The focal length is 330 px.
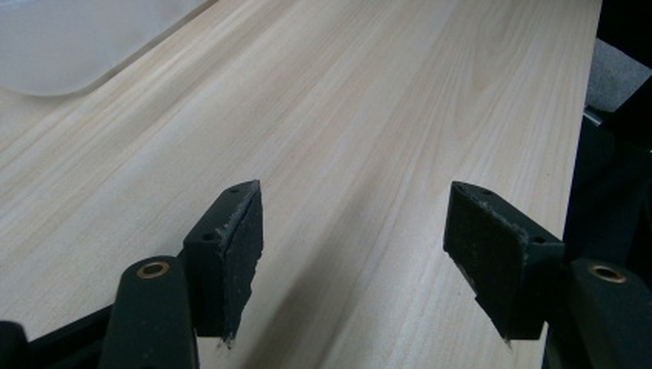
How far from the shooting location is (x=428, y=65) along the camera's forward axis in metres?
0.199

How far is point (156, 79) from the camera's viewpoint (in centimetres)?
15.4

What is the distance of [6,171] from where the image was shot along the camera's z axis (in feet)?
0.405

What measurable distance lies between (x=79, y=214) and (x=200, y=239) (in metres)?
0.085

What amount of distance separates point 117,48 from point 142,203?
0.217 feet

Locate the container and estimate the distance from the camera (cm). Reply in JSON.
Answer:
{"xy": [69, 39], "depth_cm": 11.6}

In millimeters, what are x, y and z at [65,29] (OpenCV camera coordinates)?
(-89, -53, 113)

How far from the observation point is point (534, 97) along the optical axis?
20.9cm

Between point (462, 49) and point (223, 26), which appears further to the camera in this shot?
point (462, 49)

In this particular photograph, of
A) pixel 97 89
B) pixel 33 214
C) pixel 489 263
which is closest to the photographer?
pixel 489 263

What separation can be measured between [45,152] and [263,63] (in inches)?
3.99

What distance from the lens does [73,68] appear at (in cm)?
12.5

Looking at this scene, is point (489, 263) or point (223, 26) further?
point (223, 26)

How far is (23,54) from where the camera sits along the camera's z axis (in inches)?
4.31

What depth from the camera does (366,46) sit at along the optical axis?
0.194m

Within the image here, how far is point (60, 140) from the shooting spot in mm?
133

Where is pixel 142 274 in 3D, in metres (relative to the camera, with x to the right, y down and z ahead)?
(-0.036, 0.017, 0.065)

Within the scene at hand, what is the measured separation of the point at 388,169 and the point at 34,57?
0.143 metres
